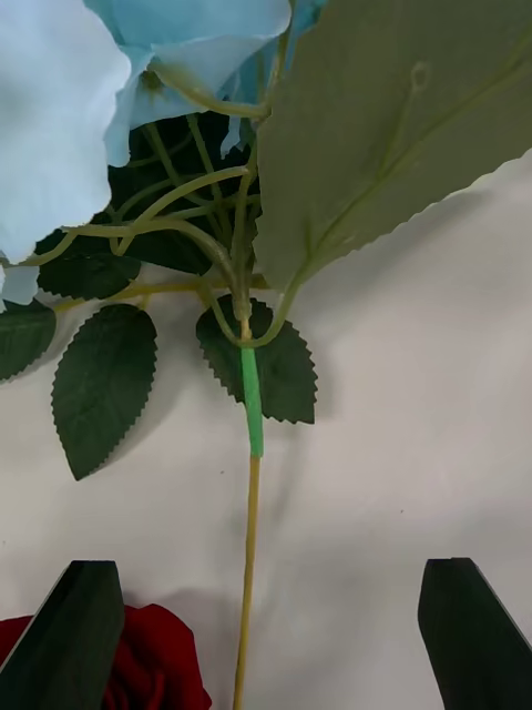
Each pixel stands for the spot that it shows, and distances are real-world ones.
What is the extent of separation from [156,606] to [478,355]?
0.13 m

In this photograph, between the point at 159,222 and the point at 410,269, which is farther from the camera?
the point at 410,269

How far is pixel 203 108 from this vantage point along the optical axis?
0.266 feet

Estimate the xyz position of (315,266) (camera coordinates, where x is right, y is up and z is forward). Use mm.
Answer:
(14, 24, 115)

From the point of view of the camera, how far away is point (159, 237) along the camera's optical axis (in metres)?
0.11

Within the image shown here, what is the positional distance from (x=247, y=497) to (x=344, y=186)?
0.10 m

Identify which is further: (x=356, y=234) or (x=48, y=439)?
(x=48, y=439)

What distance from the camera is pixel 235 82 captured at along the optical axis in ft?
0.25

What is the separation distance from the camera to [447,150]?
10.3 cm

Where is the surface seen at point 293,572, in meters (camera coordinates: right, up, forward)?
(0.011, -0.071, 0.141)

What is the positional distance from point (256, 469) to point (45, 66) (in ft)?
0.34

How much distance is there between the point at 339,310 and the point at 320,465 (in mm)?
50

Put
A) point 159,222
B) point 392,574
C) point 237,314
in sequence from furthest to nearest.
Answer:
point 392,574 > point 237,314 > point 159,222

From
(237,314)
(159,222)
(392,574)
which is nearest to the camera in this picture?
(159,222)

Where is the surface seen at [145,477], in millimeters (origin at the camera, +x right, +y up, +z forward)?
(-38, -40, 144)

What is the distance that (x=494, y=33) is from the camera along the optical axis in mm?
78

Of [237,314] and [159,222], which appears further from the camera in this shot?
[237,314]

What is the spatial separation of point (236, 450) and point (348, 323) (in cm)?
5.4

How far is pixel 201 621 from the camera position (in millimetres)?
145

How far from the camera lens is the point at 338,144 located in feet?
0.28

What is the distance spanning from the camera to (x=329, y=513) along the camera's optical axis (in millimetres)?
139

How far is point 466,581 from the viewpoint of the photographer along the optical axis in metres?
0.09

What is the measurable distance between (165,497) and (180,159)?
10.8 centimetres
